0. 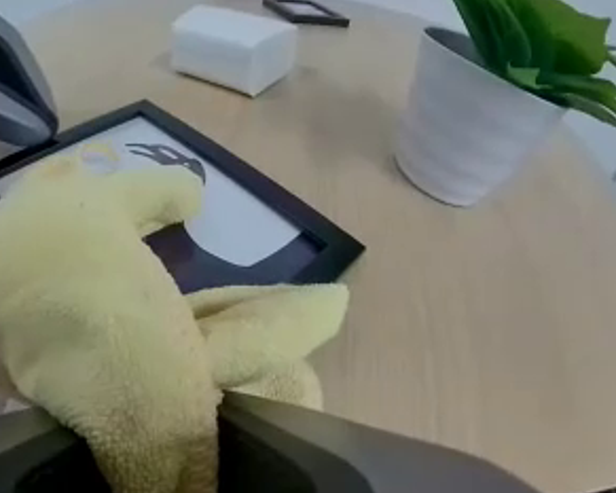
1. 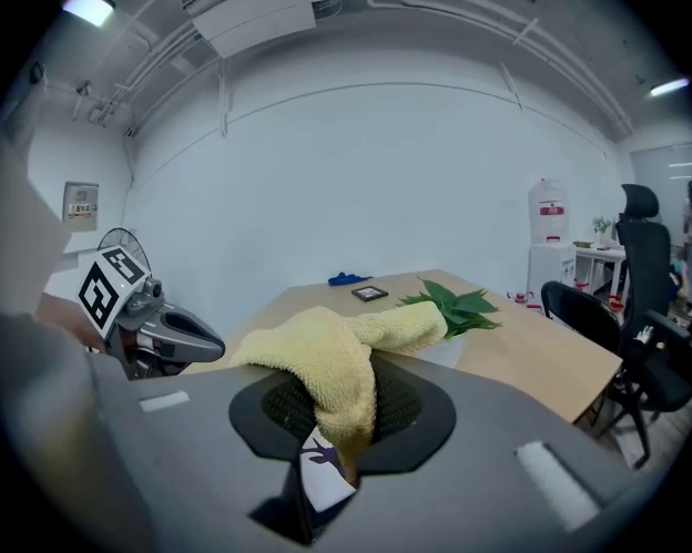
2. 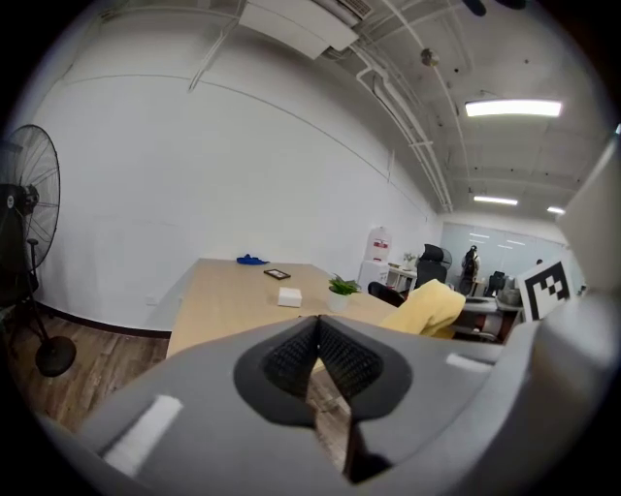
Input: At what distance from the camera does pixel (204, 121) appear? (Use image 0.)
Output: 9 inches
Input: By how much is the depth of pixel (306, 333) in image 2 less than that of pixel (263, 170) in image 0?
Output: 5 inches
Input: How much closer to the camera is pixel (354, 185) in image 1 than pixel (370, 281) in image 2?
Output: 35 inches
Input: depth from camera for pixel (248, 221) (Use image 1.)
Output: 40 inches
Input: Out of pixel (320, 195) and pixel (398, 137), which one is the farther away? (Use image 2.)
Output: pixel (398, 137)
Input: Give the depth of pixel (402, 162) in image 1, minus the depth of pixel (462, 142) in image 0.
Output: 27 inches
